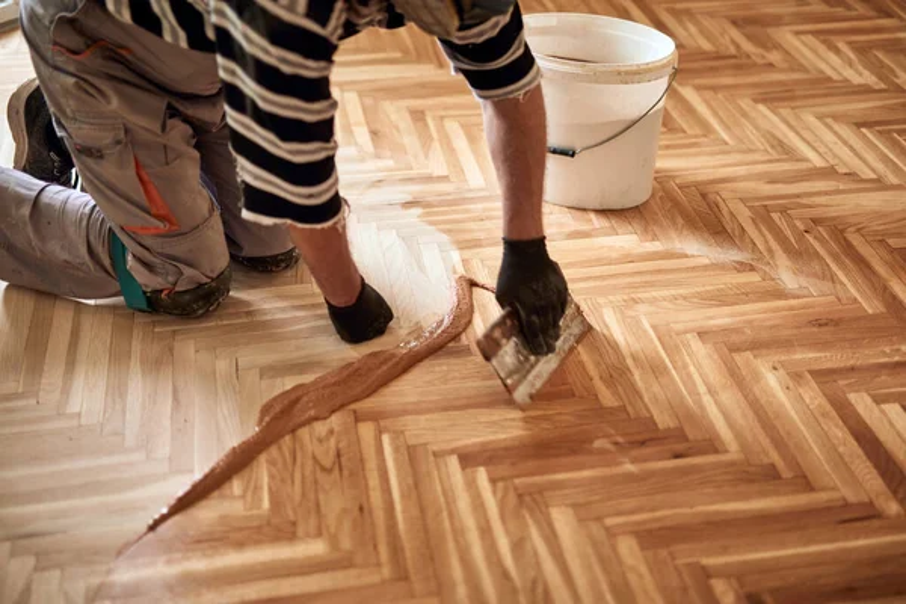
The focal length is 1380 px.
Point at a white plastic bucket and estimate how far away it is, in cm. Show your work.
Location: (601, 106)
Edge pixels: (597, 15), (606, 209)
Size in pixels = √((606 - 597)² + (209 - 15)²) = 194 px
Actual size ≈ 33.9 cm
Distance from the camera = focal length × actual size / size in pixels = 1380 × 33.9 / 194 = 241.1 cm
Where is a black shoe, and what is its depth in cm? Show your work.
Location: (36, 138)
Edge pixels: (18, 88), (55, 183)
Size in pixels = √((55 - 18)² + (183 - 88)²) = 102 px
Actual size ≈ 16.6 cm
Distance from the camera = focal length × actual size / size in pixels = 1380 × 16.6 / 102 = 224.6 cm
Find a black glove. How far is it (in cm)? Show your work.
Location: (533, 292)
Edge pixels: (520, 242), (548, 354)
Size in pixels = √((548 - 520)² + (354 - 242)²) = 115 px
Actual size ≈ 17.0 cm
Distance from the camera = focal length × actual size / size in pixels = 1380 × 17.0 / 115 = 204.0 cm
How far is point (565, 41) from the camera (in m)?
2.514
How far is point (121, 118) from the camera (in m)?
2.002
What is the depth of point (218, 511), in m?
1.874
